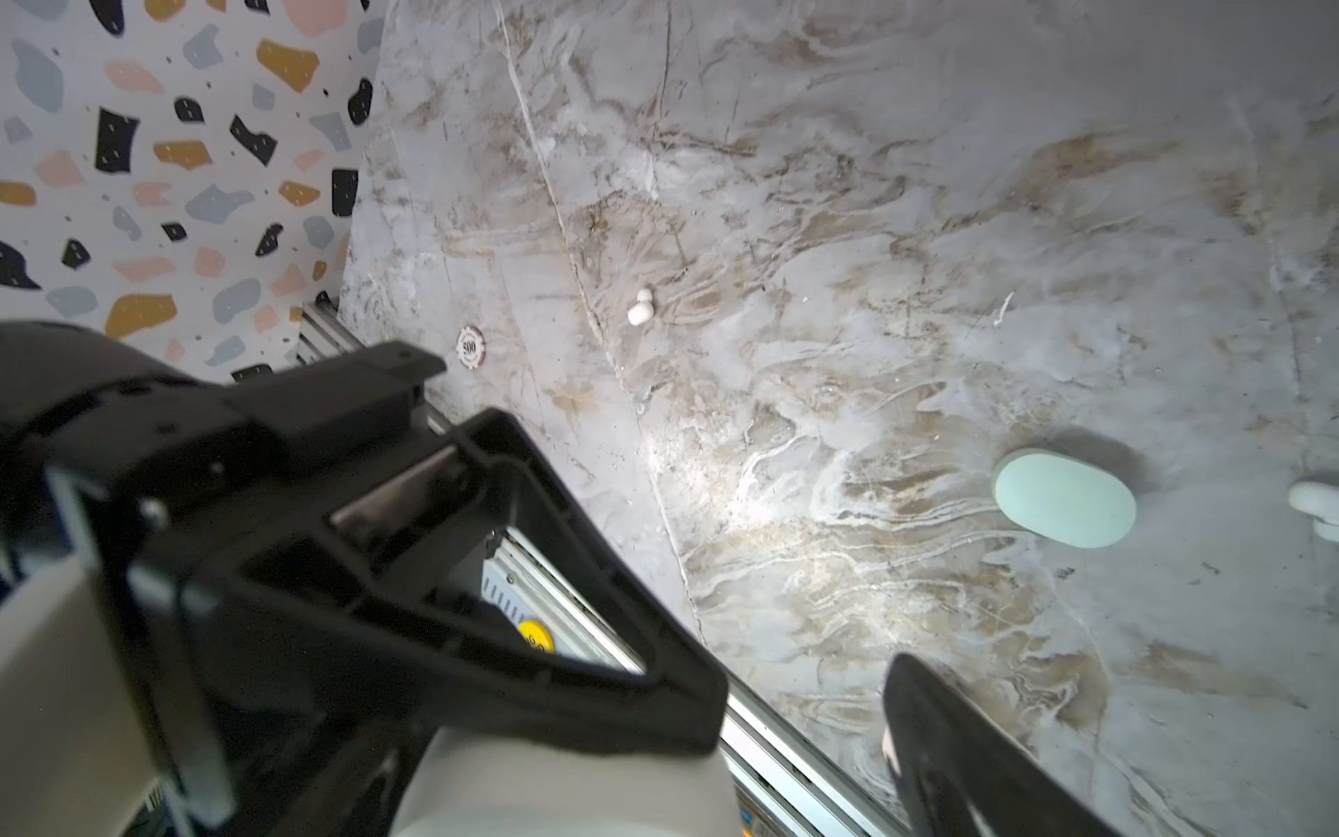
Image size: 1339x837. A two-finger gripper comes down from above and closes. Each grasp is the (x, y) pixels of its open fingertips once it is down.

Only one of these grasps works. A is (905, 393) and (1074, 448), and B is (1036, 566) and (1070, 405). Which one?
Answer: B

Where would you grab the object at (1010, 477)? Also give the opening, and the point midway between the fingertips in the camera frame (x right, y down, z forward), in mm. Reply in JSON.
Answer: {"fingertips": [[1029, 541], [1077, 434]], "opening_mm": 63, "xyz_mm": [219, 39, 261]}

